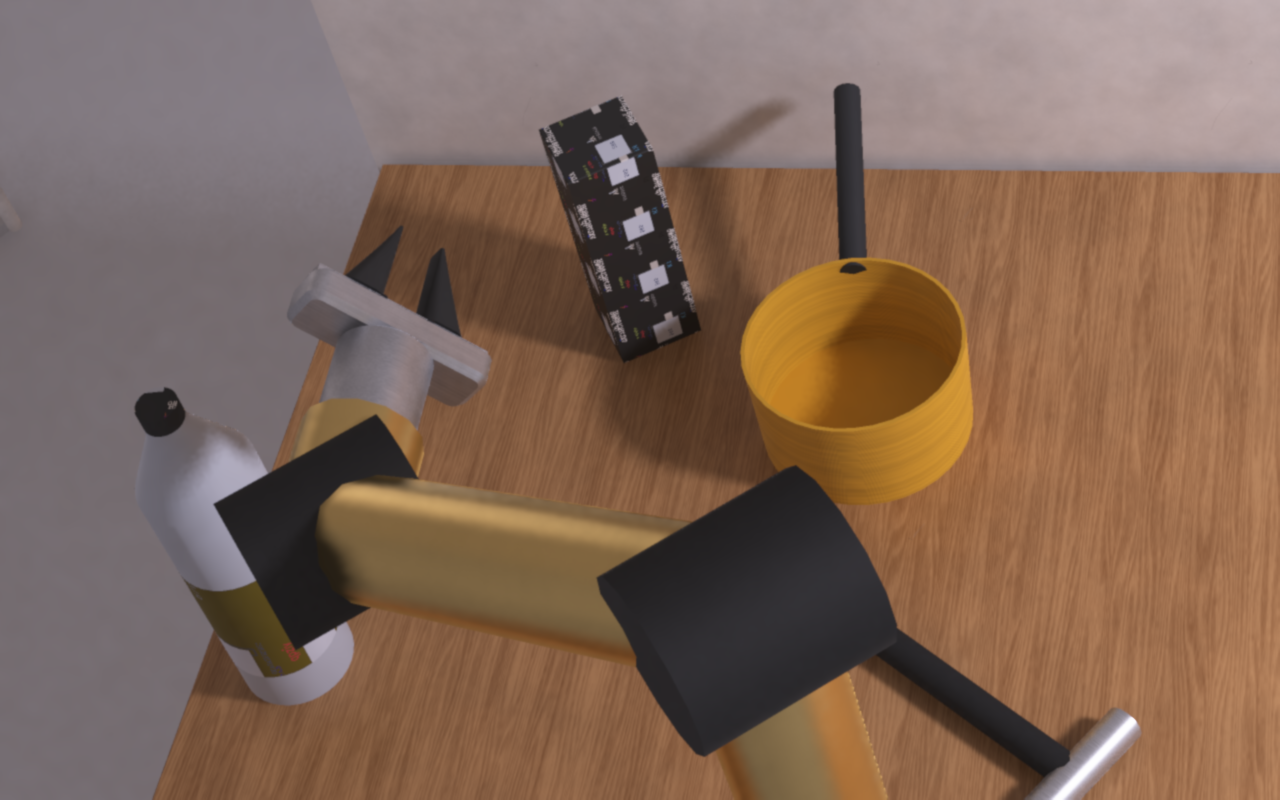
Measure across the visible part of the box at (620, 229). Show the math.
Physical span ≈ 7.7 cm
Endpoints: (575, 244), (670, 214)
Span in the image = sqrt((670 - 575)^2 + (244 - 214)^2) = 100 px
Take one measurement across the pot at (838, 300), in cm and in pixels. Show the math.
Physical span ≈ 14.5 cm
Endpoints: (746, 328), (928, 274)
Span in the image = sqrt((928 - 746)^2 + (328 - 274)^2) = 190 px
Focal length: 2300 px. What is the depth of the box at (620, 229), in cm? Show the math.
Distance = focal length * physical span / span in the image = 2300 * 7.7 / 100 = 177.1 cm
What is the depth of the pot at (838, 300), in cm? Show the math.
Distance = focal length * physical span / span in the image = 2300 * 14.5 / 190 = 175.5 cm
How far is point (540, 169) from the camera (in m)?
2.05
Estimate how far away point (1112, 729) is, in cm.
156.2
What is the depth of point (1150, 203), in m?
1.89
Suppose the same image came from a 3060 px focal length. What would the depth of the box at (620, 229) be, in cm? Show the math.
Distance = focal length * physical span / span in the image = 3060 * 7.7 / 100 = 235.6 cm
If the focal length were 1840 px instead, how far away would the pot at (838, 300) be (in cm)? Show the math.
Distance = focal length * physical span / span in the image = 1840 * 14.5 / 190 = 140.4 cm
